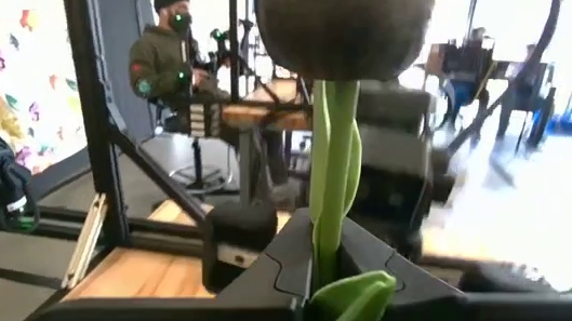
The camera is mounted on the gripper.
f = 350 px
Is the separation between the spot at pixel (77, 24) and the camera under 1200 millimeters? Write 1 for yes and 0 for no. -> 1
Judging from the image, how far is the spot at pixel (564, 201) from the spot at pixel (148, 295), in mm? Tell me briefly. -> About 3119 millimeters, straight-line.
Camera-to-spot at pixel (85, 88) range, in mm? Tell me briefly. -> Maybe 528 millimeters.
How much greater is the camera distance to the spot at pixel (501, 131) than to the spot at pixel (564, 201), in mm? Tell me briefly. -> 1426 millimeters more distance.
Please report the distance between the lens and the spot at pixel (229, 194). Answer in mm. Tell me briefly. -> It's roughly 2285 millimeters from the lens.
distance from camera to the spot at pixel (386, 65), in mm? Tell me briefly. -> That's 74 millimeters.
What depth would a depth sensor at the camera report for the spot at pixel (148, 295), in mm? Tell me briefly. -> Approximately 527 millimeters.
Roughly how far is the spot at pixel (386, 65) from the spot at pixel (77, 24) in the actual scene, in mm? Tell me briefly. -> It's about 552 millimeters.
